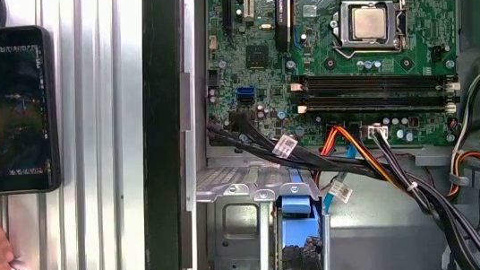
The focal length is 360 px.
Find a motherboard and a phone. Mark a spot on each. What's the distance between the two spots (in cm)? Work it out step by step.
Motherboard: at (330, 7), depth ≈ 34.7 cm
Phone: at (24, 122), depth ≈ 35.1 cm
Offset in the image plane ≈ 32.5 cm
Depth offset = 35.1 - 34.7 = 0.4 cm
Total distance = √(offset in the image plane² + depth offset²) = √(32.5² + 0.4²) = 32.5 cm
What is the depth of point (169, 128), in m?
0.188
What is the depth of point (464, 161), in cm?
32.7
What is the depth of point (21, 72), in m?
0.350
